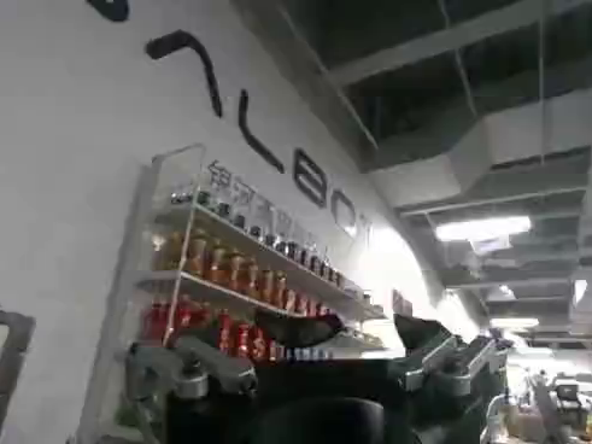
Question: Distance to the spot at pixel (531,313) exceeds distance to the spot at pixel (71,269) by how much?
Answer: The spot at pixel (531,313) is 1614 mm farther back.

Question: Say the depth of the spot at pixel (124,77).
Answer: It's about 606 mm away.

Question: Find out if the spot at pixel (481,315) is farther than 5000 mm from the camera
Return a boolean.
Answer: False

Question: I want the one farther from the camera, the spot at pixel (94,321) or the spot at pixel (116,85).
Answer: That would be the spot at pixel (116,85).

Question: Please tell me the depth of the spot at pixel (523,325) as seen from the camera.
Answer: The spot at pixel (523,325) sits about 2077 mm away.

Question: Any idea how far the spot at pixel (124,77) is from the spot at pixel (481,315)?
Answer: ~2187 mm

